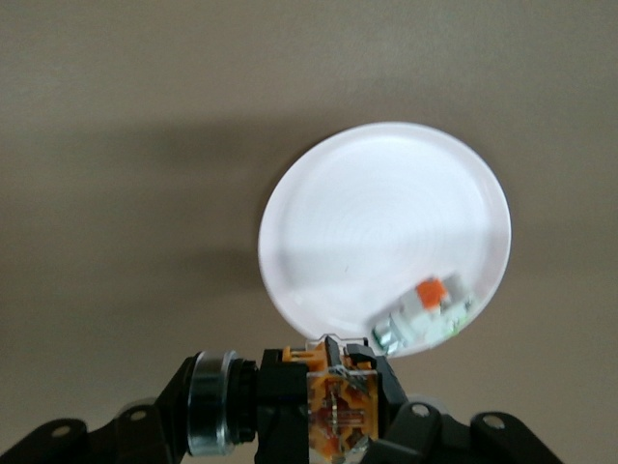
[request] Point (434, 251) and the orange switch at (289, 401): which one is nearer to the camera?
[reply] the orange switch at (289, 401)
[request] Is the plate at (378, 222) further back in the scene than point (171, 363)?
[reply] no
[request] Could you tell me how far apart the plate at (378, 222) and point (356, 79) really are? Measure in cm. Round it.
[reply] 10 cm
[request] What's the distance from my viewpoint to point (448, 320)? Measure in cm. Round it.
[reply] 27 cm
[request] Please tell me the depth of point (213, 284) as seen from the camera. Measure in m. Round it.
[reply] 0.31 m
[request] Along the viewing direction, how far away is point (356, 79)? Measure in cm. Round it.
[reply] 25 cm
